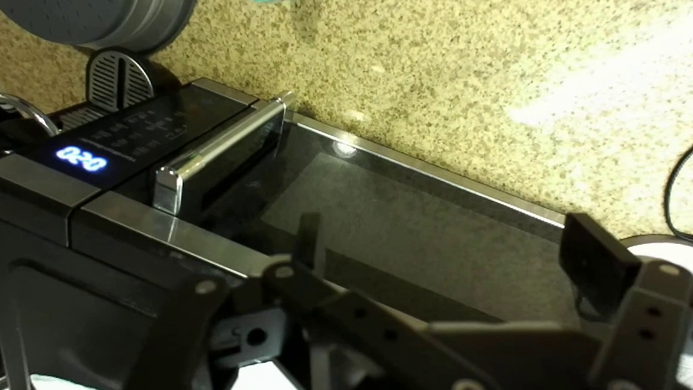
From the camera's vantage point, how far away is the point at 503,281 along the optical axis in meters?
0.362

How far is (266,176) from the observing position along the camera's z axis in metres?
0.400

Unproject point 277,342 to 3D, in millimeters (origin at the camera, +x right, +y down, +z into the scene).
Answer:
(-18, 39, 117)

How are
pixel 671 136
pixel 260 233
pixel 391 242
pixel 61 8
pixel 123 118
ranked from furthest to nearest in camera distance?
pixel 61 8, pixel 671 136, pixel 123 118, pixel 391 242, pixel 260 233

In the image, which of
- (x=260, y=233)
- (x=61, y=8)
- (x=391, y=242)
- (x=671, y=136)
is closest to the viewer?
(x=260, y=233)

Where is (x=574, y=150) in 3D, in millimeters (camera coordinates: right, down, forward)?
(248, -49, 470)

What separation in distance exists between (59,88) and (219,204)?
1.466ft

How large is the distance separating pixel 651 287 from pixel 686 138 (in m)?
0.430

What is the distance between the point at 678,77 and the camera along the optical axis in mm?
412

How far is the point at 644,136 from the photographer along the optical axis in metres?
0.444

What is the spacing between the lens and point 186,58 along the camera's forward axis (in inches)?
21.78

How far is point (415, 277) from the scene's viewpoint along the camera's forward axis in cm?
33.7

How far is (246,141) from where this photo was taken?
1.286 ft

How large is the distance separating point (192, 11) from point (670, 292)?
547mm

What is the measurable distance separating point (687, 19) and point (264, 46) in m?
0.426

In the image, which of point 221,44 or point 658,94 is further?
point 221,44

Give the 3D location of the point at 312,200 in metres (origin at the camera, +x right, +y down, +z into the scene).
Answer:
(-0.029, 0.004, 0.384)

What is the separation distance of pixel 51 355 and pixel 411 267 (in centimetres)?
30.6

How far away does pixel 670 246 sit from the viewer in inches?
18.63

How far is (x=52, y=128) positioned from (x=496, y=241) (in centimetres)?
42.3

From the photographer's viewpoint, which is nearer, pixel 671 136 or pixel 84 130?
pixel 84 130

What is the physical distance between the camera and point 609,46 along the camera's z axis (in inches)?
16.42

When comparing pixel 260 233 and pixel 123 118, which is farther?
pixel 123 118
